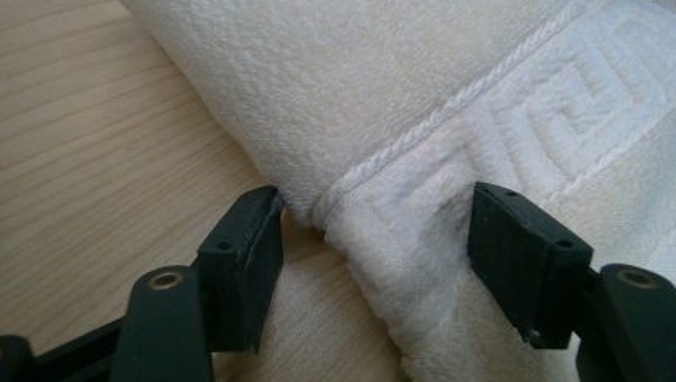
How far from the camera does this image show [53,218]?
10.3cm

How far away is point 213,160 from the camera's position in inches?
4.76

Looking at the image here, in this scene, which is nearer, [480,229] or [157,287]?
[157,287]

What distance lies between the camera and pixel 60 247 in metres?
0.099

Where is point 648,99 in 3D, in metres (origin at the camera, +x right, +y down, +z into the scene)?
(0.110, -0.032, 0.125)

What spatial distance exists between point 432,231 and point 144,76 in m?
0.117

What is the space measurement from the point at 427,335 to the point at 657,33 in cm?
14.4

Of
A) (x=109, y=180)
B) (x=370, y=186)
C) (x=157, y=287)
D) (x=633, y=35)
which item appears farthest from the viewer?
(x=633, y=35)

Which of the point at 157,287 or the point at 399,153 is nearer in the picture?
the point at 157,287

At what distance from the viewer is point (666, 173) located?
11.5cm

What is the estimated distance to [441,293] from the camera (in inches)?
3.42

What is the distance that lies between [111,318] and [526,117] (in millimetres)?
127

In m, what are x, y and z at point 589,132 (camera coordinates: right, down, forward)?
(0.078, -0.018, 0.109)

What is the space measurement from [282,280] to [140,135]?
69 millimetres

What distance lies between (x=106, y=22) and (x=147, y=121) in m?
0.054

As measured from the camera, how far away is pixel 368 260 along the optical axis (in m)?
0.085

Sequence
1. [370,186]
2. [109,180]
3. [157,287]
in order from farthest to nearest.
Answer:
[109,180] > [370,186] > [157,287]

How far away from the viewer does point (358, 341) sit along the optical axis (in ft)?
0.333

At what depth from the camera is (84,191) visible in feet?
0.355

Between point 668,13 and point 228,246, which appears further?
point 668,13

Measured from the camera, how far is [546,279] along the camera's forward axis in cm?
6.8

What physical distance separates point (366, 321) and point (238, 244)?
0.053 metres

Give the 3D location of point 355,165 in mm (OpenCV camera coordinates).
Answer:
(4, -6, 90)
